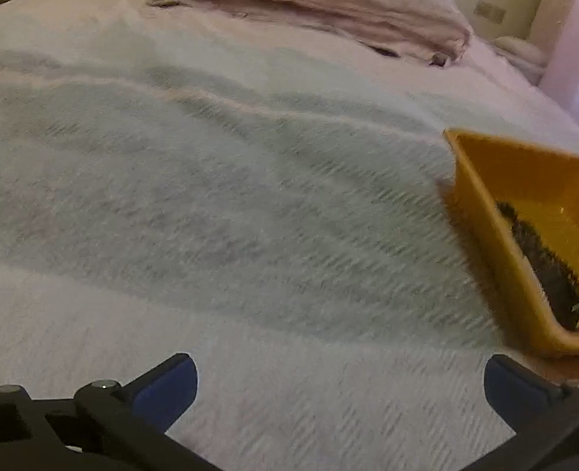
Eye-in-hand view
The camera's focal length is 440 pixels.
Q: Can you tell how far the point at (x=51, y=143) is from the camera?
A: Approx. 0.353 m
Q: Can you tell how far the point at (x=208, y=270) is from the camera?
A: Approx. 0.283 m
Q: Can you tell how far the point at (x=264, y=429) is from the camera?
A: Approx. 0.187 m
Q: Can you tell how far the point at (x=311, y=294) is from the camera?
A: Approx. 0.292 m
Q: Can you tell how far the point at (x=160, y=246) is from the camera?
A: Approx. 0.286 m
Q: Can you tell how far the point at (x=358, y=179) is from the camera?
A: Approx. 0.424 m
